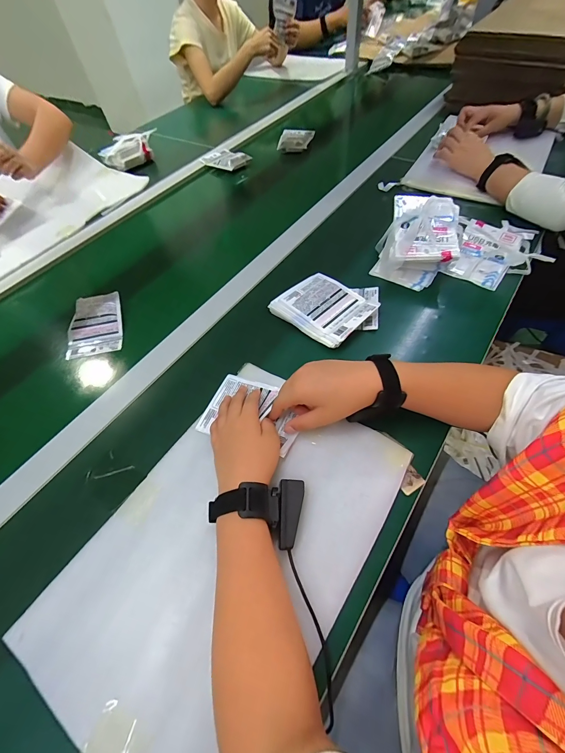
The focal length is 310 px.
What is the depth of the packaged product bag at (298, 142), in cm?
94.2
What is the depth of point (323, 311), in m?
0.523
